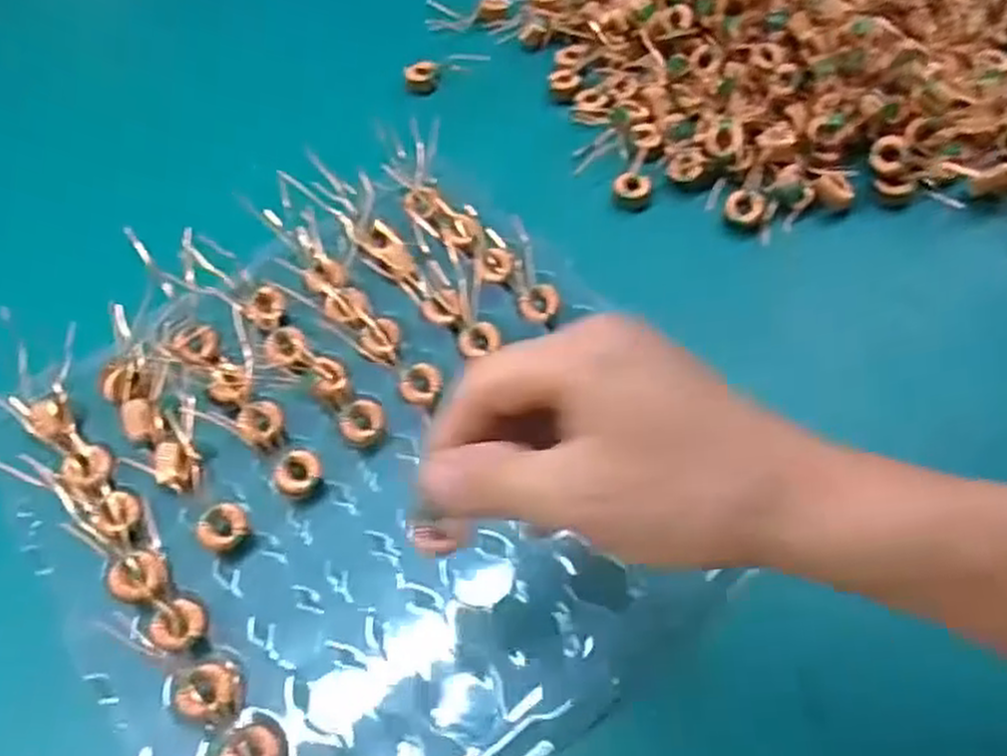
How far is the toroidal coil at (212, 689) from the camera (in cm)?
31.1
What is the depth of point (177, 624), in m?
0.322
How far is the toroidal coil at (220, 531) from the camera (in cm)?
34.8
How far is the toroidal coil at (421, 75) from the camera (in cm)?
52.4
